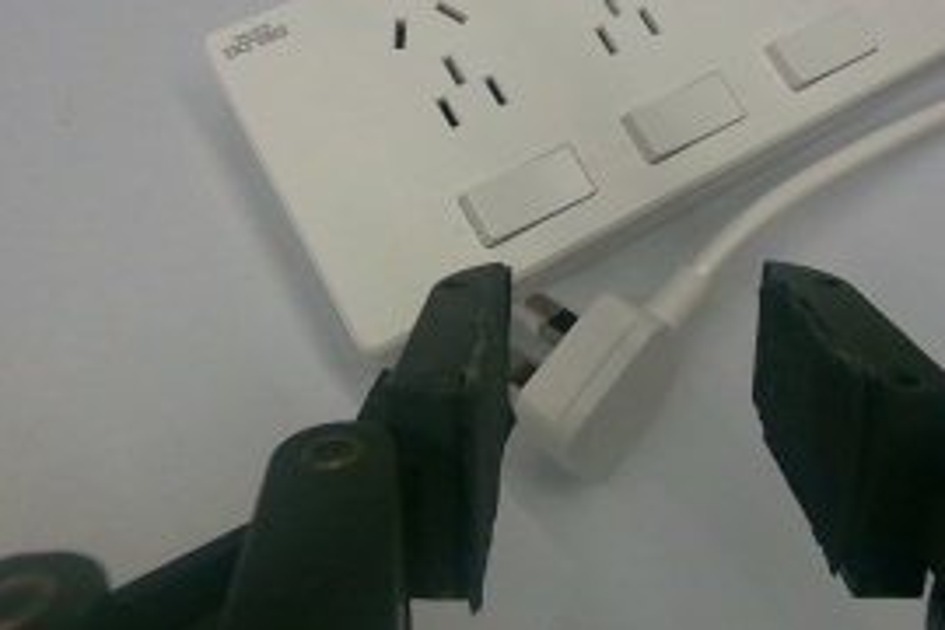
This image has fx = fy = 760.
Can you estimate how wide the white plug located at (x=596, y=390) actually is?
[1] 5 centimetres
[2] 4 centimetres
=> 2
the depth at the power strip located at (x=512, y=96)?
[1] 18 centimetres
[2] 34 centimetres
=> 1
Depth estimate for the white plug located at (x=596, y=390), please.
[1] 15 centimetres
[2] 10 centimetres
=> 1
